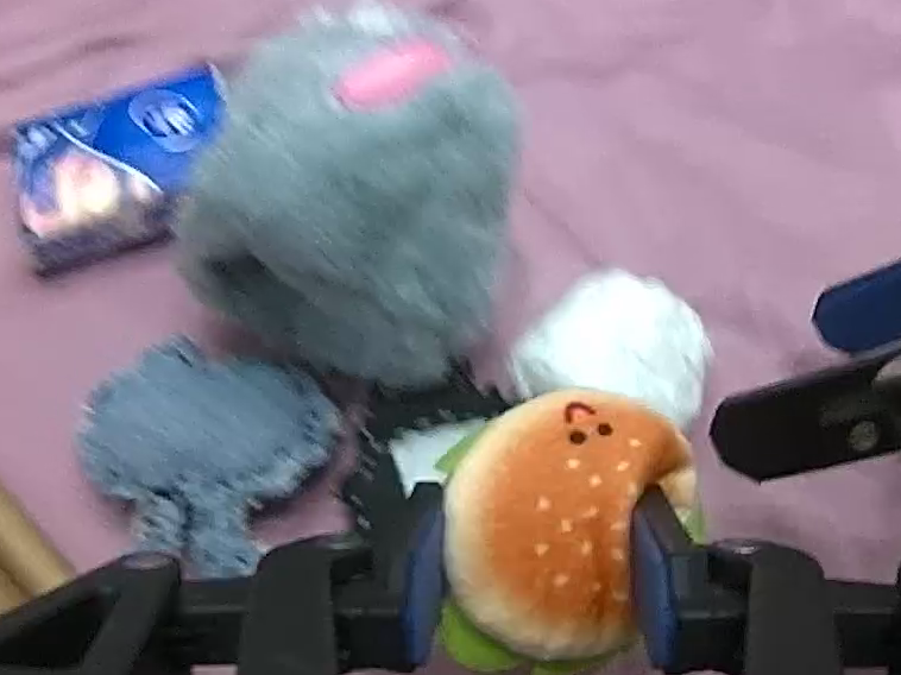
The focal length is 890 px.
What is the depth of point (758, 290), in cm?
25.4
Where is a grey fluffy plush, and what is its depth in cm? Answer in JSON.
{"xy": [350, 235], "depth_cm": 17.7}
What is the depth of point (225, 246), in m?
0.184
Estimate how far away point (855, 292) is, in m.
0.201
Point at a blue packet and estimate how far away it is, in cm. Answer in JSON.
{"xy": [99, 170], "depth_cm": 23.8}
